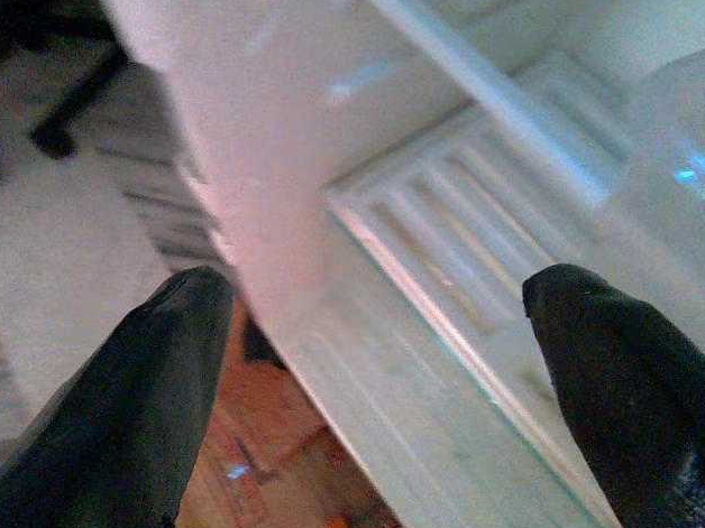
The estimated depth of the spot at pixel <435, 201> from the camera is 310 mm.
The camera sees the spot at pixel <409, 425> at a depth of 445 mm.
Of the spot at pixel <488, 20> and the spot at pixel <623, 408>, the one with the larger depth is the spot at pixel <488, 20>.
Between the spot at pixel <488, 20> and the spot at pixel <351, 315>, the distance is 293 mm.
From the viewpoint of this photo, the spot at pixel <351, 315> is 472 mm away.
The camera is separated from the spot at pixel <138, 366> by 65 mm.
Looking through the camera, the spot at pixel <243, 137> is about 242 mm away.
